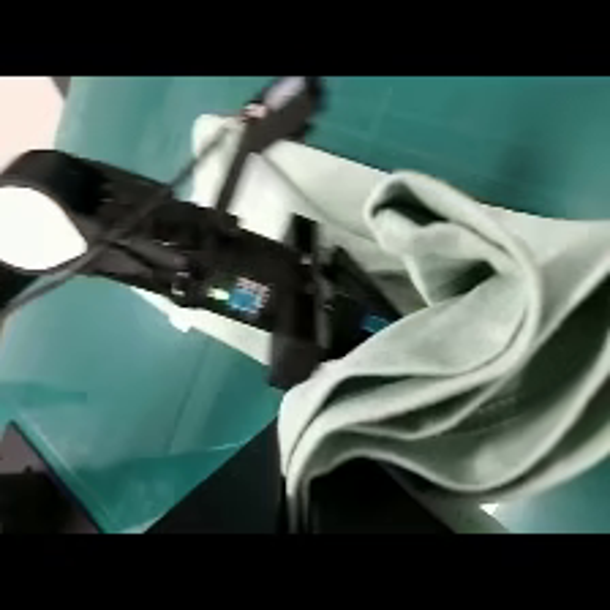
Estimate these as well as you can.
the spot at pixel <211, 390> camera distance:
60.4cm
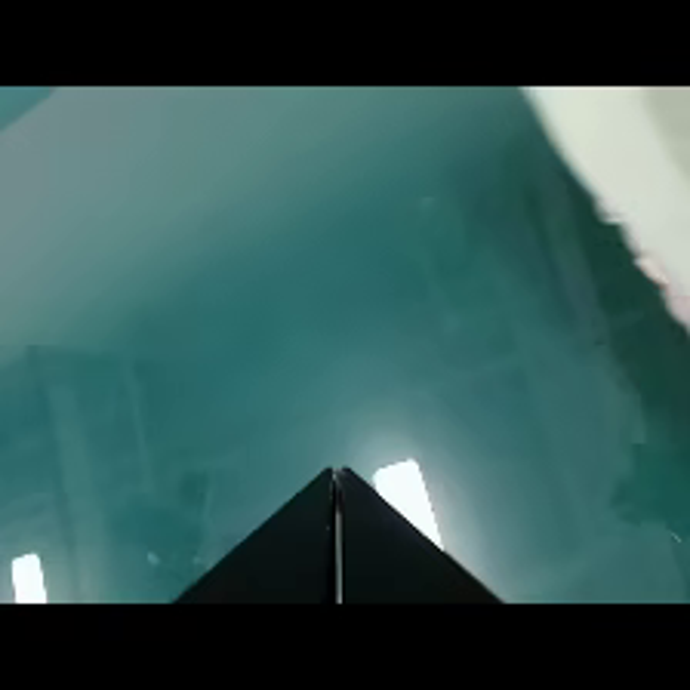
the spot at pixel <297, 522> camera distance:
13.3cm
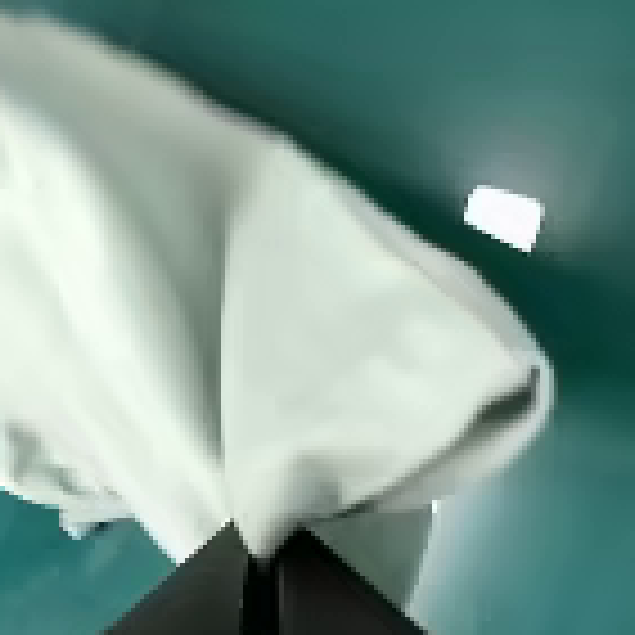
the spot at pixel <290, 551> camera distance:
14.6cm
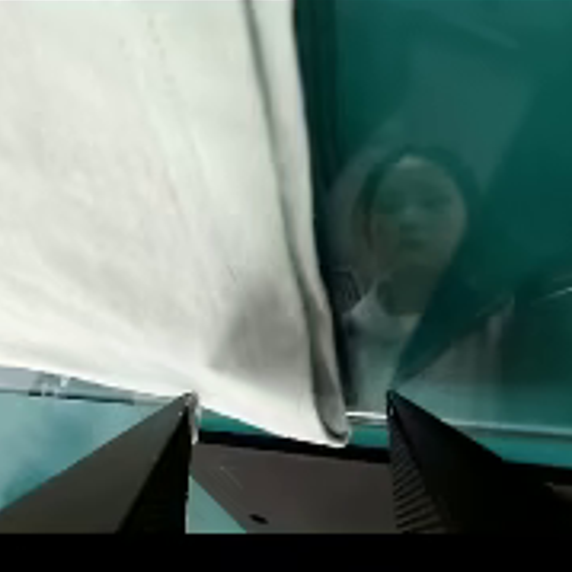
the spot at pixel <81, 506> camera distance:
10.9cm
